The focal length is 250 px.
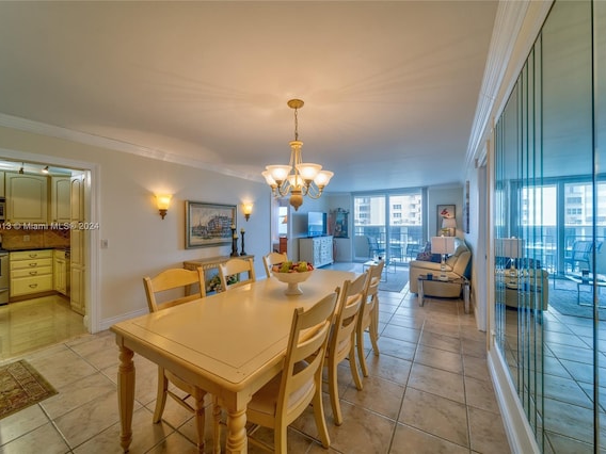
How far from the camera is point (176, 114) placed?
96.8 inches

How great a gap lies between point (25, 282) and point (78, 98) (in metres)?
4.15

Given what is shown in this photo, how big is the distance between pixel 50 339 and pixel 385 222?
786 centimetres

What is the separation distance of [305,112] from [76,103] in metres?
2.04

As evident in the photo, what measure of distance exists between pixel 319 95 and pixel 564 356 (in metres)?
2.14

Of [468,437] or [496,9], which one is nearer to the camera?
[496,9]

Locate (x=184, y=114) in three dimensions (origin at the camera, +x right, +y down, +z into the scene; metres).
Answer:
(-1.16, -1.10, 2.46)

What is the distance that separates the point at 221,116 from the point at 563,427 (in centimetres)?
305

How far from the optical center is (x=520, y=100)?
4.73 feet

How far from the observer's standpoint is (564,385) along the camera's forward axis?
1006mm

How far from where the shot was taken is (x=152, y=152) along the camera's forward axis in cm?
361

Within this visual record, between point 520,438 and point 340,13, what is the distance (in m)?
2.54

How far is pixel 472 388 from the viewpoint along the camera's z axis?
206cm

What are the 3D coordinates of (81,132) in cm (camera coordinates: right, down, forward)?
(-257, -110, 293)

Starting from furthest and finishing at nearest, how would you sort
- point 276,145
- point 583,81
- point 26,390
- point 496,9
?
point 276,145
point 26,390
point 496,9
point 583,81

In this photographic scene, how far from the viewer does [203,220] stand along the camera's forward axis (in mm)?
4323

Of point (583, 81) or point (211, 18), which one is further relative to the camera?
point (211, 18)

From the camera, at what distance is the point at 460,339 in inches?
114

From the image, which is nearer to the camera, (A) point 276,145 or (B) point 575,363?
(B) point 575,363

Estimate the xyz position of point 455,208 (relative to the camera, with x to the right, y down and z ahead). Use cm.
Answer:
(432, -53, 714)

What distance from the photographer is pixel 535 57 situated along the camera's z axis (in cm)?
120

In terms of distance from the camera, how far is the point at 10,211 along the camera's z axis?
4.19 meters

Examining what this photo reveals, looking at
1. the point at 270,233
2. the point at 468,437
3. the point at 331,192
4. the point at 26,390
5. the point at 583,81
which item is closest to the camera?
the point at 583,81
